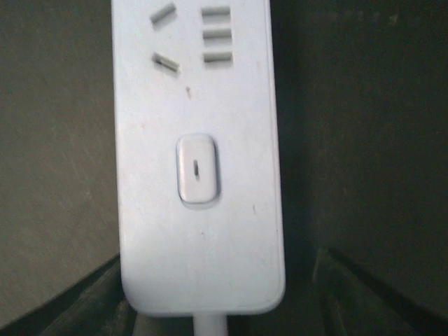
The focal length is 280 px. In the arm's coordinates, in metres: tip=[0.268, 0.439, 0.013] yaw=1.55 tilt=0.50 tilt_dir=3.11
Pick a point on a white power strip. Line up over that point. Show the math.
White power strip: at (201, 232)
Spot straight below the gripper: (229, 264)
Gap right in the picture ≈ -0.007 m
Gap up in the picture ≈ 0.016 m
Picture right, in the arm's axes = (cos(yaw), sin(yaw)) = (cos(1.55), sin(1.55)) = (0.021, 1.000)
Picture up, in the arm's axes = (-sin(yaw), cos(yaw)) = (-1.000, 0.021)
Move = gap right · picture right + gap up · picture up = -0.007 · (0.021, 1.000) + 0.016 · (-1.000, 0.021) = (-0.016, -0.007) m
Goal = tip + move = (0.268, 0.439) + (-0.016, -0.007) = (0.252, 0.432) m
Distance to move = √((-0.016)² + (-0.007)²) = 0.017 m
Lined up before moving (within 0.02 m)? 0.017 < 0.02, so yes
